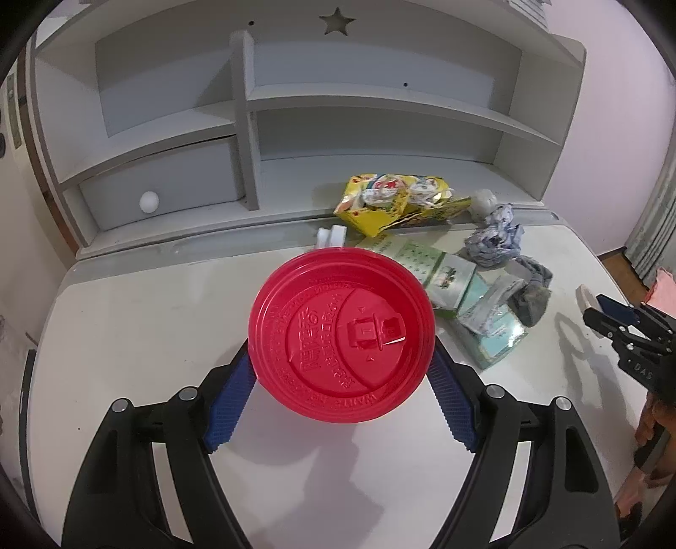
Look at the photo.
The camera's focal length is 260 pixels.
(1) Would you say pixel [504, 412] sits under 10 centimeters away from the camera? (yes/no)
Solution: yes
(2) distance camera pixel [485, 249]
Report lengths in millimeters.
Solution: 214 millimeters
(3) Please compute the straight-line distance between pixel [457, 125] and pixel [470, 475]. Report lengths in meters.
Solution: 0.511 meters
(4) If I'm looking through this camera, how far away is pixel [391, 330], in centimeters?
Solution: 11.2 centimeters
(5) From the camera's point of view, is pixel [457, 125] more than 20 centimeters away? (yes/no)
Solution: yes
